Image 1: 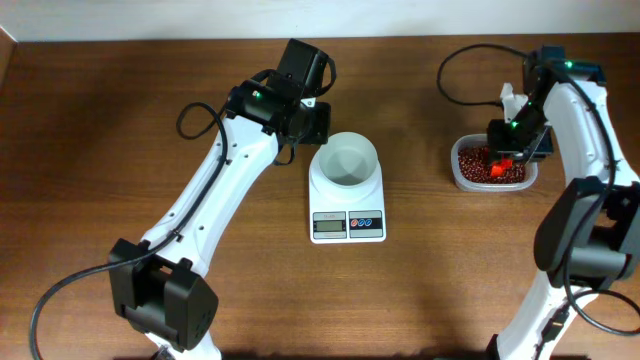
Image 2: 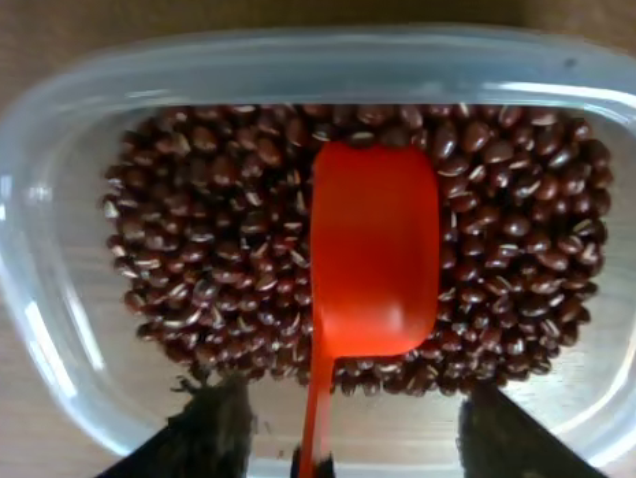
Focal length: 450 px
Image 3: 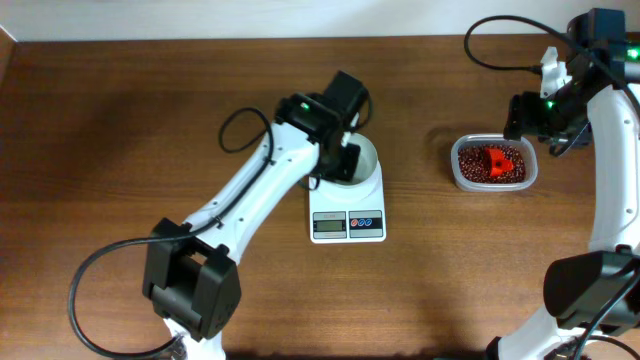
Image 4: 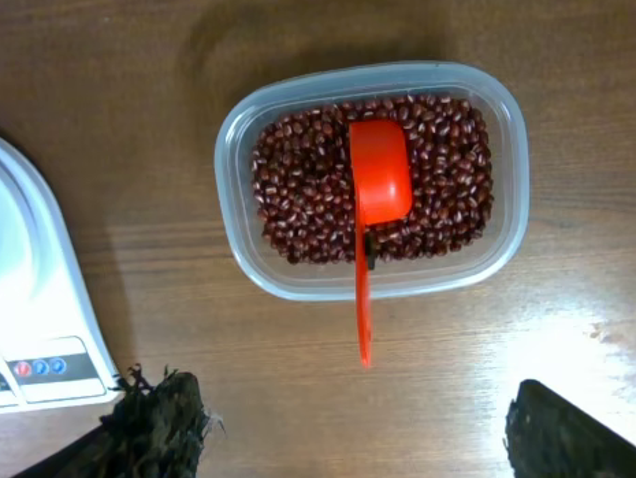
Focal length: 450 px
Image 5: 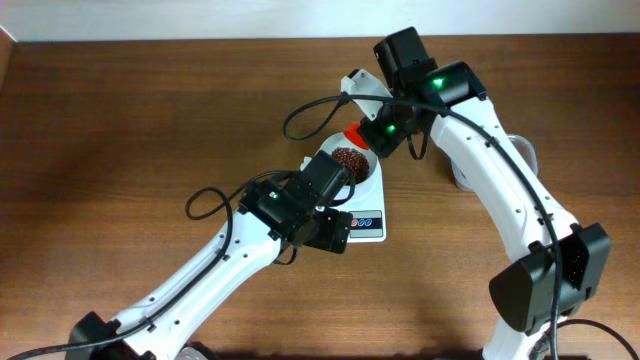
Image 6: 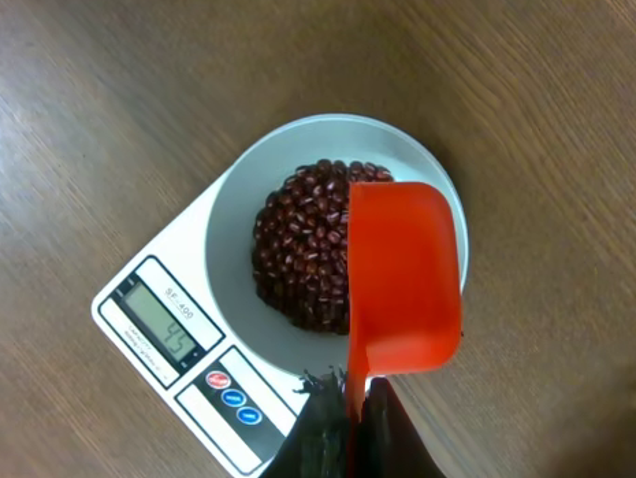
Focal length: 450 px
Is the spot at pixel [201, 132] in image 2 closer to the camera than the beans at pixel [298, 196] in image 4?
Yep.
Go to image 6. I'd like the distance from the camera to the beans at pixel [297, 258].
Approx. 23.7 cm.
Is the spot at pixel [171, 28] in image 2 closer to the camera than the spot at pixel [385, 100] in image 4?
Yep.
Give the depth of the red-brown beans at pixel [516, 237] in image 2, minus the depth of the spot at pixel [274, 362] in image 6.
-9.5 cm.
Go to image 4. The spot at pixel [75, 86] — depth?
Approx. 31.3 cm.
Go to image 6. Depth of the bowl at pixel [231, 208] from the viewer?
Approx. 22.0 cm.
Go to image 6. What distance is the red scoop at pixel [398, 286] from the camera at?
Approx. 9.4 cm.
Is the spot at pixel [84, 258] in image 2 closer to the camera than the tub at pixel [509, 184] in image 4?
Yep.
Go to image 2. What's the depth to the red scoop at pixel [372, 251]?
Approx. 10.1 cm.
